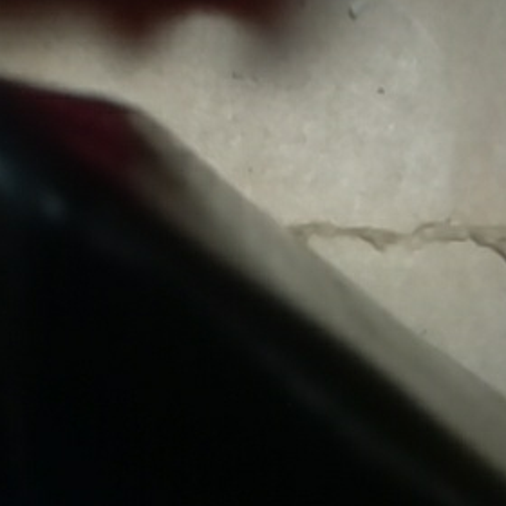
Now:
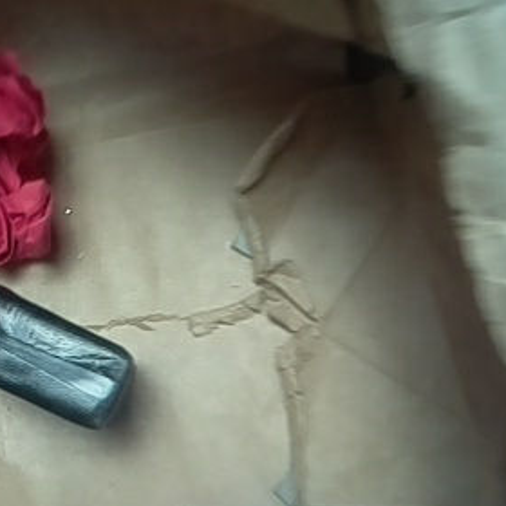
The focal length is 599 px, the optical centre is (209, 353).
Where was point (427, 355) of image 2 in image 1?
out of view
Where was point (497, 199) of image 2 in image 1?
out of view
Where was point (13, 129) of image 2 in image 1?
out of view
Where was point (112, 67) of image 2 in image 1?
out of view
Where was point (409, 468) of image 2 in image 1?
out of view
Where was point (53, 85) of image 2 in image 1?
out of view
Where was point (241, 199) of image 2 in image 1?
out of view
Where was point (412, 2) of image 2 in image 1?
out of view
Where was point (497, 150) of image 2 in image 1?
out of view
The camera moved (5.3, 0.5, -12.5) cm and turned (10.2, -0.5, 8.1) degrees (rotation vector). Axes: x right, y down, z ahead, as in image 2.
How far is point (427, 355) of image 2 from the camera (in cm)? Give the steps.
Same point in image 1: out of view, so can't triangulate
Depth ≈ 18.2 cm
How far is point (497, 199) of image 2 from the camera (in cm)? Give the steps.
Same point in image 1: out of view, so can't triangulate
Depth ≈ 8.5 cm
